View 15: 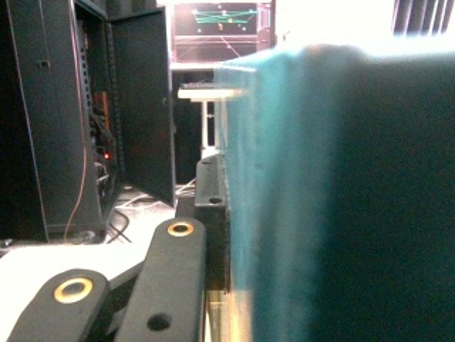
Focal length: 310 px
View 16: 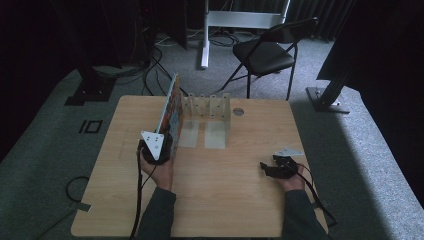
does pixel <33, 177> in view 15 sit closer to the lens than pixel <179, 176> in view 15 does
yes
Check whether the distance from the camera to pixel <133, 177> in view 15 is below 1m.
no
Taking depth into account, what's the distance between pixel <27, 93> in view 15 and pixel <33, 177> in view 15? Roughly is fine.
around 0.3m
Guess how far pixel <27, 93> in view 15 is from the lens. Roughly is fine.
around 1.2m
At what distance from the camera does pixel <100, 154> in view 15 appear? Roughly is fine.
around 1.7m
